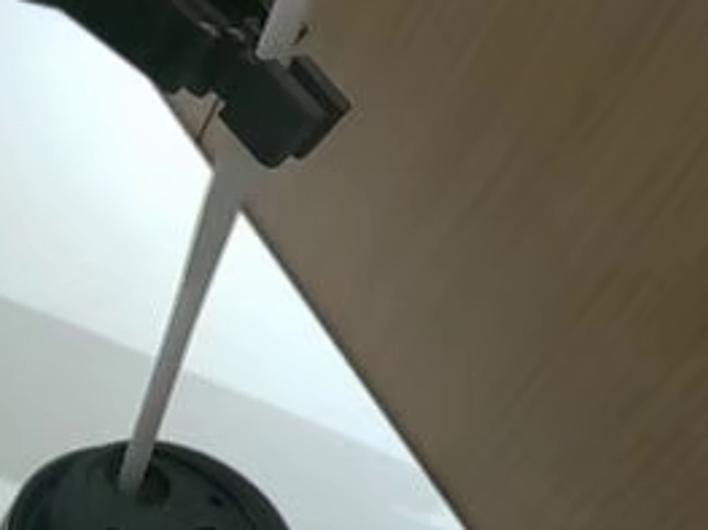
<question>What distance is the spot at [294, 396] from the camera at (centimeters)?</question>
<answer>56.1 centimeters</answer>
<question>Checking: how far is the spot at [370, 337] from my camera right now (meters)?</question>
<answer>0.611 meters</answer>
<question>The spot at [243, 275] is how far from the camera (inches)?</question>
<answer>25.2 inches</answer>
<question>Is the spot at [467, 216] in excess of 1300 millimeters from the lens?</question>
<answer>Nope</answer>
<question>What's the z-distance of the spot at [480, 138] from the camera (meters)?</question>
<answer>0.558 meters</answer>
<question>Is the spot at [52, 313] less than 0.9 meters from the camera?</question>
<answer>Yep</answer>
